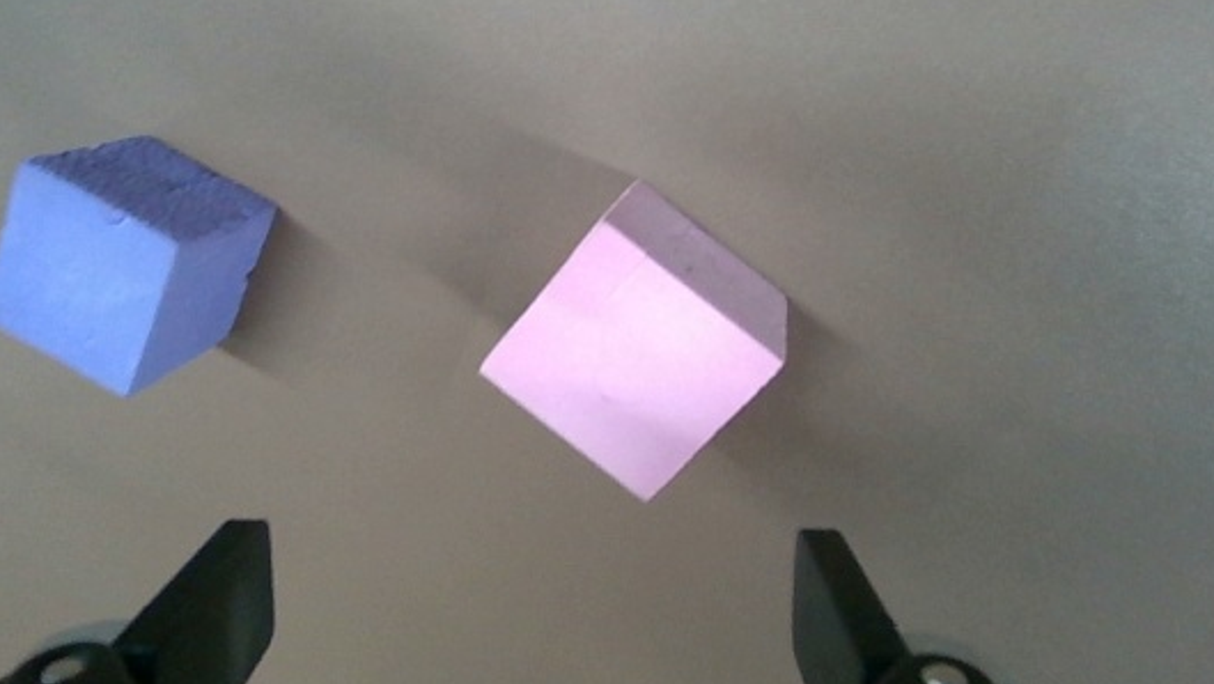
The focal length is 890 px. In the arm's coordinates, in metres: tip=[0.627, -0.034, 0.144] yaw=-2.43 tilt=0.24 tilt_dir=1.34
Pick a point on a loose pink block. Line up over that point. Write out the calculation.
Loose pink block: pixel (641, 345)
Going straight down, the gripper lands at: (615, 387)
Error right in the picture ≈ 0.008 m
Error up in the picture ≈ 0.013 m
Picture right, in the arm's axes = (cos(yaw), sin(yaw)) = (cos(-2.43), sin(-2.43)) = (-0.757, -0.653)
Picture up, in the arm's axes = (-sin(yaw), cos(yaw)) = (0.653, -0.757)
Move = error right × picture right + error up × picture up = 0.008 × (-0.757, -0.653) + 0.013 × (0.653, -0.757) = (0.002, -0.015) m
New position = tip + move = (0.627, -0.034) + (0.002, -0.015) = (0.629, -0.049) m
Length of the move = √(0.002² + (-0.015)²) = 0.015 m
Lined up already (within 0.02 m)? 0.015 < 0.02, so yes
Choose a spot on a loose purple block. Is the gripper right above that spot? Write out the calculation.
Loose purple block: pixel (122, 267)
Going straight down, the gripper lands at: (615, 387)
Error right in the picture ≈ -0.156 m
Error up in the picture ≈ 0.030 m
Picture right, in the arm's axes = (cos(yaw), sin(yaw)) = (cos(-2.43), sin(-2.43)) = (-0.757, -0.653)
Picture up, in the arm's axes = (-sin(yaw), cos(yaw)) = (0.653, -0.757)
Move = error right × picture right + error up × picture up = -0.156 × (-0.757, -0.653) + 0.030 × (0.653, -0.757) = (0.138, 0.079) m
New position = tip + move = (0.627, -0.034) + (0.138, 0.079) = (0.765, 0.045) m
Length of the move = √(0.138² + 0.079²) = 0.159 m
Lined up (within 0.02 m)? 0.159 ≥ 0.02, so no
